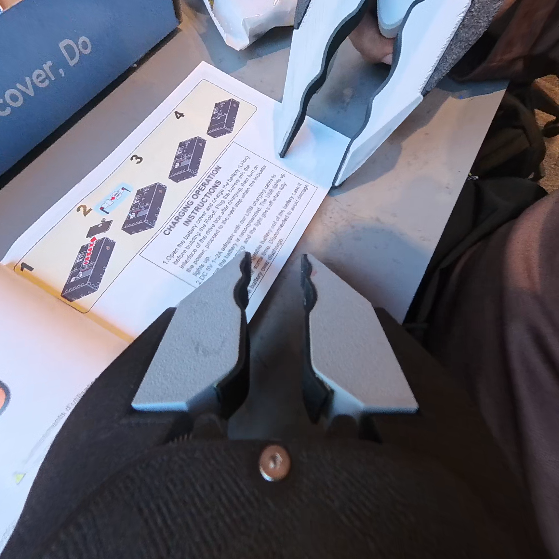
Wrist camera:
The distance from the camera to the surface at [142, 59] exceeds that to the surface at [179, 387] by 13.0 centimeters.
The surface at [538, 13] sits 19.2 centimeters from the camera.
Between the surface at [373, 70] and the surface at [274, 78], the distance is 8.7 centimeters.
From the viewpoint of this photo, the surface at [236, 14] is 19.1 centimeters away.
Taking depth into account, the surface at [546, 310] and the surface at [179, 387] are 21.7 centimeters apart.
Seen from the camera, of the surface at [373, 70] and the surface at [546, 310] the further one is the surface at [373, 70].
Along the camera's viewing axis, the surface at [274, 78] is 20.7 centimeters out.
